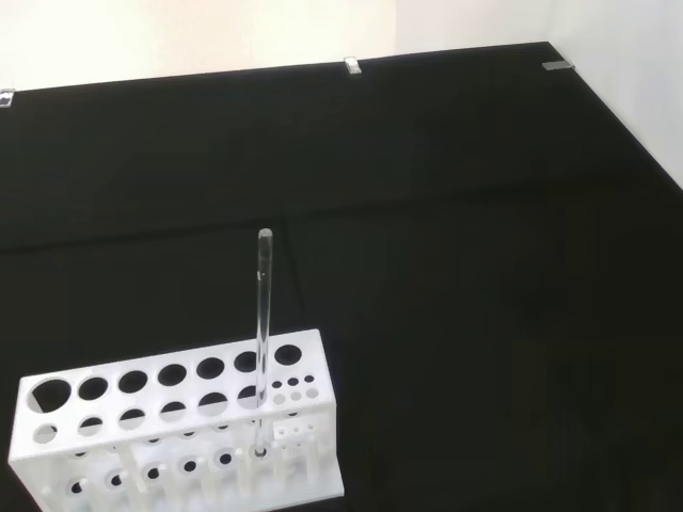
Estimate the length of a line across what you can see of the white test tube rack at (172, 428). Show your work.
Real span ≈ 22.7 cm
Edge pixels: (11, 467), (335, 410)
Span in the image = √((335 − 11)² + (467 − 410)²) = 329 px
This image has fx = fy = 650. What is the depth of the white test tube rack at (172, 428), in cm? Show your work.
Depth = focal length × real span ÷ span in the image = 650 × 22.7 ÷ 329 = 44.8 cm
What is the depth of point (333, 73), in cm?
101.4
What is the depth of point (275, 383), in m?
0.495
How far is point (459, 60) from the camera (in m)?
1.050
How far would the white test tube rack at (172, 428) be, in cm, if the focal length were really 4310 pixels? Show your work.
Depth = focal length × real span ÷ span in the image = 4310 × 22.7 ÷ 329 = 297.4 cm
